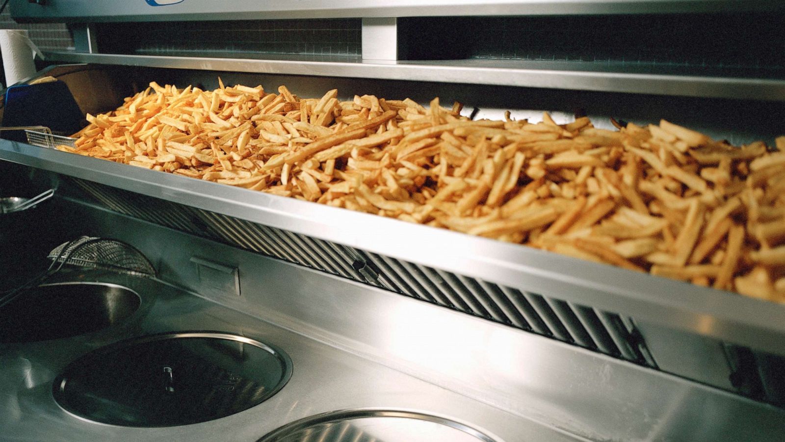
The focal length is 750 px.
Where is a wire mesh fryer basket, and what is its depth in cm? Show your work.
Position in the image: (103, 256)
Edges: (52, 250), (151, 264)
Apparent span = sqrt((151 - 52)^2 + (264 - 250)^2) = 100 px
Real span: about 22.8 cm
Depth = focal length * real span / apparent span = 750 * 22.8 / 100 = 171.0 cm
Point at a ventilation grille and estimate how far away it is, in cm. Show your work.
Position in the image: (395, 278)
Edges: (77, 183), (646, 348)
Apparent span = sqrt((646 - 77)^2 + (348 - 183)^2) = 592 px
Real span: about 91.4 cm
Depth = focal length * real span / apparent span = 750 * 91.4 / 592 = 115.8 cm
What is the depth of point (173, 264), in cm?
162.6
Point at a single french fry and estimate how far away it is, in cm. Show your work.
Position in the image: (730, 257)
Edges: (720, 289), (740, 226)
Apparent span = sqrt((740 - 720)^2 + (289 - 226)^2) = 66 px
Real span: about 7.2 cm
Depth = focal length * real span / apparent span = 750 * 7.2 / 66 = 81.8 cm
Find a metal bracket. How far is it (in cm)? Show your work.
Position in the image: (217, 278)
Edges: (191, 261), (239, 290)
Apparent span = sqrt((239 - 191)^2 + (290 - 261)^2) = 56 px
Real span: about 11.5 cm
Depth = focal length * real span / apparent span = 750 * 11.5 / 56 = 154.0 cm
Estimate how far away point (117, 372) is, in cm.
132.4
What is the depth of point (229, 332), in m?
1.431
